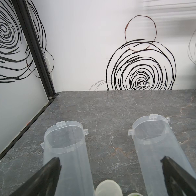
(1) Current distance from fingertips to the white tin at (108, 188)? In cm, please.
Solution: about 12.5 cm
